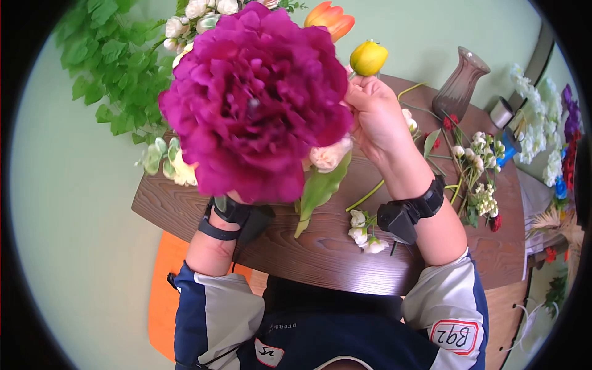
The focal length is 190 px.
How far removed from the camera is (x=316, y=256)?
0.31m

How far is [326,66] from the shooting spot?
0.10 m

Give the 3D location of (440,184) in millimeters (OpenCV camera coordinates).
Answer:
(165, 3, 181)

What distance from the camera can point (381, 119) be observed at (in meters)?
0.16

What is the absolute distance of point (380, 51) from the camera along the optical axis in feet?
0.53

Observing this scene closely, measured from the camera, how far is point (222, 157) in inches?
3.69

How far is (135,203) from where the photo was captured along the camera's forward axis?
1.314 ft

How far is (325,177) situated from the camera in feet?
0.68

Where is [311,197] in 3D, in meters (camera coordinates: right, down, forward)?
(0.011, 0.019, 0.232)

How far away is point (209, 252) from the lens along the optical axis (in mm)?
262

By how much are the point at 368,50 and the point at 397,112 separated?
0.08 meters

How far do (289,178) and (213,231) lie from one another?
0.19 meters

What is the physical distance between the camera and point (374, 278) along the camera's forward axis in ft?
0.92

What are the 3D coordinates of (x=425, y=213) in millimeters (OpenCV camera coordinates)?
(149, 37, 189)
